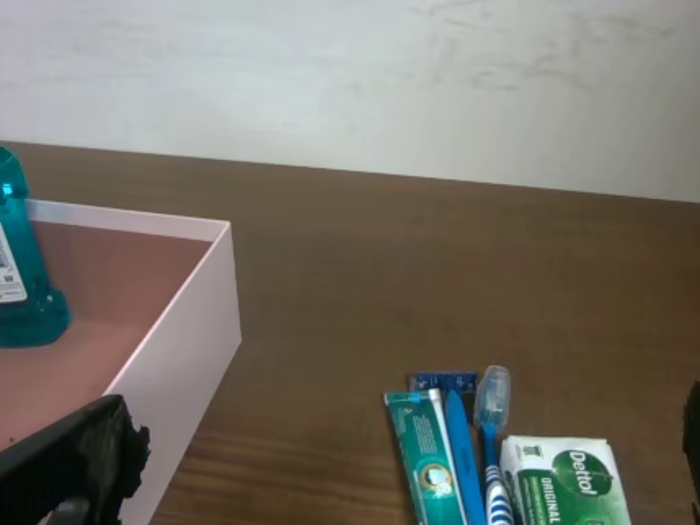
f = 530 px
the move, not forward, that aims the claw at the green Dettol soap pack in millimetres? Reply in plain English.
The alignment correction needed for the green Dettol soap pack in the end effector's frame is 82 millimeters to the right and 137 millimeters down.
need to line the fingers up with the green packet at pixel (415,408), which way, left or right? Reply in plain English.
From the hand's current position, the green packet at pixel (415,408) is to the right.
how far left or right do the fingers have to go to be in line with the blue toothbrush at pixel (495,387)
I need it in millimetres. Reply in plain English.
Lining my fingers up with the blue toothbrush at pixel (495,387) takes a sideways move of 62 millimeters to the right.
Along the gripper's pointing direction, how far is the fingertip plane from the green Dettol soap pack in millimetres? Reply in plain English.
Along the tool axis, the green Dettol soap pack sits beyond the tool tip by 110 millimeters.
